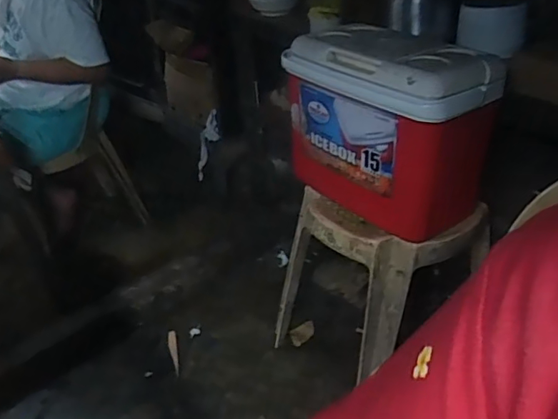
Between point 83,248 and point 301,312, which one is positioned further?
point 83,248

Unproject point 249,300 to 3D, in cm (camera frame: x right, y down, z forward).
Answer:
(-8.1, 25.1, 143.4)

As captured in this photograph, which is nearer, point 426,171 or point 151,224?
point 426,171

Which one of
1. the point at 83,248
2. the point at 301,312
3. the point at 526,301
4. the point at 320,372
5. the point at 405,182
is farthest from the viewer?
the point at 83,248

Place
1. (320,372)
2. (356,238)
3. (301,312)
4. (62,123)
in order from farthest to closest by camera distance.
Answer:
(62,123) > (301,312) > (320,372) > (356,238)

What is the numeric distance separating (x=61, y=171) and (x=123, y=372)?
0.708 metres

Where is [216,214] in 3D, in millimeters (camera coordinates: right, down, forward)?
(-253, 22, 2098)

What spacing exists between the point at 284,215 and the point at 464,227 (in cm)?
83.7

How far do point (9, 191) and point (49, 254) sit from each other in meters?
0.237

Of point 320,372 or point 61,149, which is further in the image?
point 61,149

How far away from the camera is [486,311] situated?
184 millimetres

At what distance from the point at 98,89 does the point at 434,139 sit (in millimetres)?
1097

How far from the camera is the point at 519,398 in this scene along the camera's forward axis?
6.56 inches

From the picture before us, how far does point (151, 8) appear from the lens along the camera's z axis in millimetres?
1741

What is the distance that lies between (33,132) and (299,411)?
1063 mm

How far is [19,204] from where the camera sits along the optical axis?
1.548 meters

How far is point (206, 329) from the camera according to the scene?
52.71 inches

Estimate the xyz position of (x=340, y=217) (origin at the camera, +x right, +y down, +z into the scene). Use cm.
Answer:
(12.5, 1.5, 105.6)

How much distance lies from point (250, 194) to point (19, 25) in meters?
0.982

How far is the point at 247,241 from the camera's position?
156.0cm

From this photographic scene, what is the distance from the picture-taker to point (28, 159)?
152.3cm

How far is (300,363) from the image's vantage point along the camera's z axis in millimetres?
1246

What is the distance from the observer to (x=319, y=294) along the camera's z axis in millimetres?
1424
